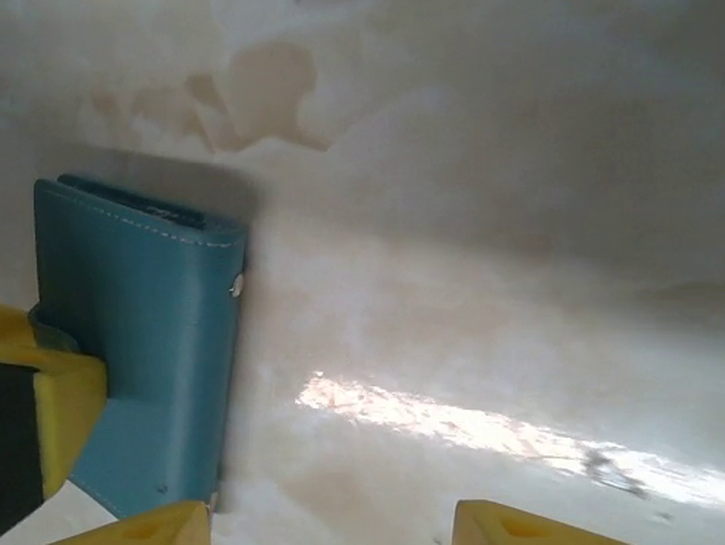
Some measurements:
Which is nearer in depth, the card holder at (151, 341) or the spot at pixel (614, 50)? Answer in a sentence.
From the camera's viewpoint, the closer of the card holder at (151, 341) and the spot at pixel (614, 50) is the spot at pixel (614, 50).

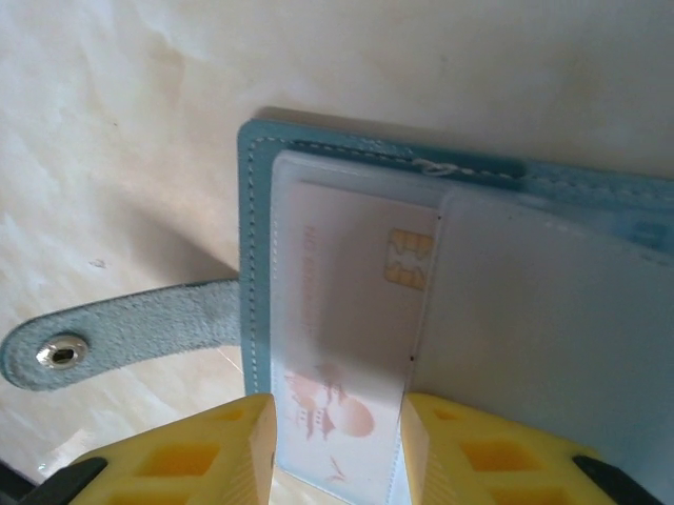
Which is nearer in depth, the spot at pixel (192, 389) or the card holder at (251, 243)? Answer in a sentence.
From the camera's viewpoint, the closer of the spot at pixel (192, 389) and the card holder at (251, 243) is the card holder at (251, 243).

